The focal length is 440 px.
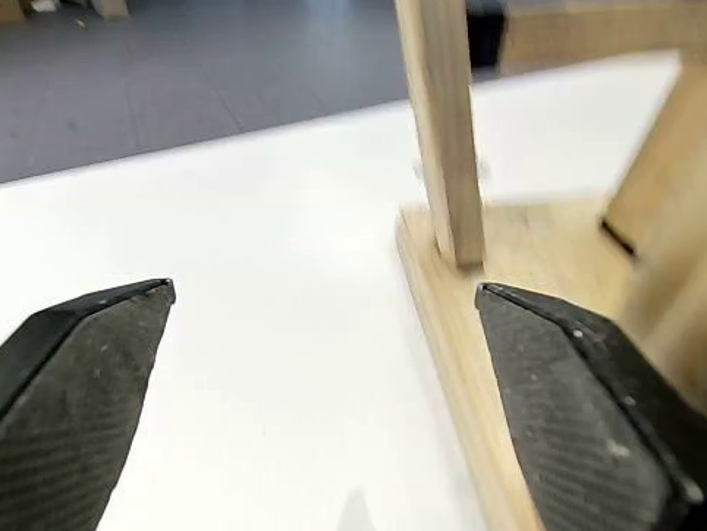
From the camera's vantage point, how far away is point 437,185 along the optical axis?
18.0 centimetres

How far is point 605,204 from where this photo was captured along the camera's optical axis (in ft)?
0.84

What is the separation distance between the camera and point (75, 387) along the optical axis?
62 millimetres

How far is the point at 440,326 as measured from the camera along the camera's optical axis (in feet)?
0.61

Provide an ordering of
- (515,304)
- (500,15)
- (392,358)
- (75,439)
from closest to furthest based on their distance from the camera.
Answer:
(75,439) < (515,304) < (500,15) < (392,358)

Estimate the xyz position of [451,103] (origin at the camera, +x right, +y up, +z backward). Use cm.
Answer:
(3.4, 5.7, -15.9)

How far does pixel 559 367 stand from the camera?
0.07 meters

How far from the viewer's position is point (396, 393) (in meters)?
0.19

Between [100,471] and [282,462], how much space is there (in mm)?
108

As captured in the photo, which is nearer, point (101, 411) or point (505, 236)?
point (101, 411)

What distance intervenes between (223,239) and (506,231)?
16.3cm

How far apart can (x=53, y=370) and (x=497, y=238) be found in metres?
0.22

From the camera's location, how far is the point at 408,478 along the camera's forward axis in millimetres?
163

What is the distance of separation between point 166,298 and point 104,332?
2.5cm

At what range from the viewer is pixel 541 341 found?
7.4cm

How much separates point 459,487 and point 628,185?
0.555 feet

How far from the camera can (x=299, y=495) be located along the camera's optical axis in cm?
15.9

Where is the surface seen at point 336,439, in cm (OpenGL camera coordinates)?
(-0.7, -6.9, -17.4)

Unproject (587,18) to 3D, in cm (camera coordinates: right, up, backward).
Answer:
(6.9, 7.3, -13.5)

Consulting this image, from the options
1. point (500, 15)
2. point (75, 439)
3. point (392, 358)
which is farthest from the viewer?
point (392, 358)

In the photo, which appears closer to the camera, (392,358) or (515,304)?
(515,304)

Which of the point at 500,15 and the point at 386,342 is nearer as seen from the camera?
the point at 500,15
